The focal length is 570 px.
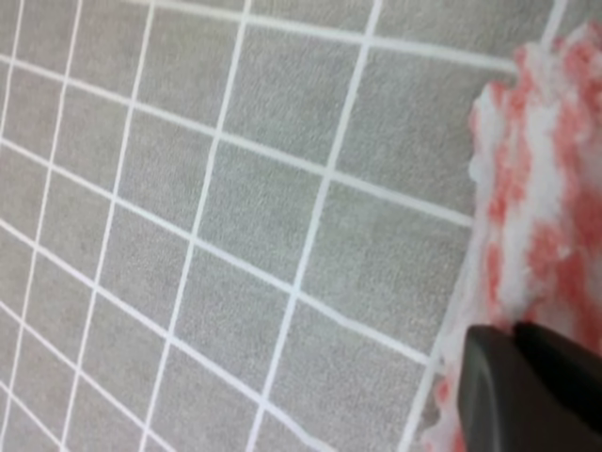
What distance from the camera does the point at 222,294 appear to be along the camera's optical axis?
0.195 m

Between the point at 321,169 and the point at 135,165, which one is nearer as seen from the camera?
the point at 321,169

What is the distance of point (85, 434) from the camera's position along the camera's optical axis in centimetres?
24.7

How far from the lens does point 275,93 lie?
0.584 feet

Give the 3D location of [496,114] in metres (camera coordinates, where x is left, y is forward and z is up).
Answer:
(-0.048, 0.136, 0.030)

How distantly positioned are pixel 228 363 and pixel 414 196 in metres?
0.087

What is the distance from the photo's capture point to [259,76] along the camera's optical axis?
0.181 metres

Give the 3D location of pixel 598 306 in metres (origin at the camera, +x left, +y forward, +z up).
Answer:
(-0.062, 0.116, -0.013)

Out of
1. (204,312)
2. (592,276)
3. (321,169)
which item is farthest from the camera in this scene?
(204,312)

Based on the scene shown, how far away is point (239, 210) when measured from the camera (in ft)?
0.619

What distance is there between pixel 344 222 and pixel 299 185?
2.0cm

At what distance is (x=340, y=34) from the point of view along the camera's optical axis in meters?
0.163

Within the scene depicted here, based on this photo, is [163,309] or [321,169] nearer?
[321,169]

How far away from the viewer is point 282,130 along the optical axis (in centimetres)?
17.7

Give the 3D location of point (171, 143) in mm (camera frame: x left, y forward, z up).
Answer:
(43, 207, 36)

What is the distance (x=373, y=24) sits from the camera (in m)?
0.157

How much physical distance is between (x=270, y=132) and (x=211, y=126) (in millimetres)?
26

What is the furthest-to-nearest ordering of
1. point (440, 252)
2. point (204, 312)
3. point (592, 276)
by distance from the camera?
point (204, 312) → point (440, 252) → point (592, 276)

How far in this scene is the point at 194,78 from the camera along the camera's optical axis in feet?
0.652

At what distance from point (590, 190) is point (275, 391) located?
0.110 m

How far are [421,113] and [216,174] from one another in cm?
7.5

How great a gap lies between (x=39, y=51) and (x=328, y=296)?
0.180m
